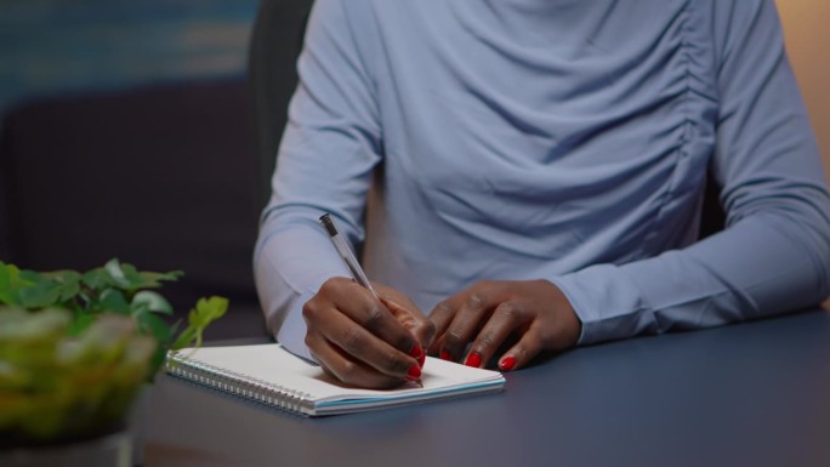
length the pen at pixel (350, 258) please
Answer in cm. Maybe 13.6 cm.
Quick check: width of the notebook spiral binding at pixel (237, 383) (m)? Around 0.014 m across.
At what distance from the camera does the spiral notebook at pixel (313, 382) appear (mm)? 1204 mm from the camera.
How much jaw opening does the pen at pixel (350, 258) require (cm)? Something like 0.7 cm.
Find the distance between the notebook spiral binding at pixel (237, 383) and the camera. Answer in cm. It's about 120.3 cm away.
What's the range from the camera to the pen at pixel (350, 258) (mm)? Looks like 1258 mm.
